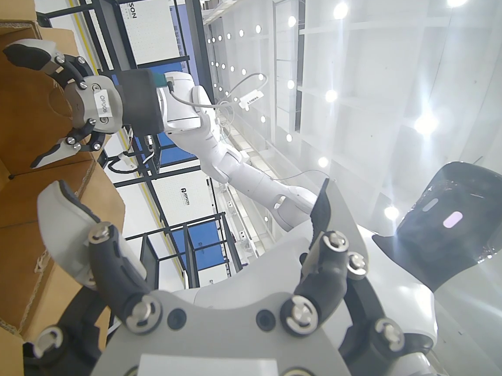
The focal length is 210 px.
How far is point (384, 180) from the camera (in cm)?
423.9
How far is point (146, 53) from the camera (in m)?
2.536
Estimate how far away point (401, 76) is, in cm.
359.4
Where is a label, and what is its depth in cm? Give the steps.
Position in the image: (100, 96)
Edges: (99, 89), (105, 117)
Size in pixels = sqrt((105 - 99)^2 + (117 - 89)^2) = 29 px
Real size ≈ 3.5 cm
Depth = focal length * real size / size in pixels = 210 * 3.5 / 29 = 25.3 cm
